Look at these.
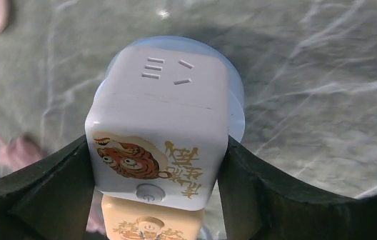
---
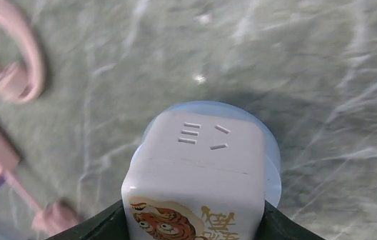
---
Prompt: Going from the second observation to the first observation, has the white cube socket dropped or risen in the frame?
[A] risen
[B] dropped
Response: A

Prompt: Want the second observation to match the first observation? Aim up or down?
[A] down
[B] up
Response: A

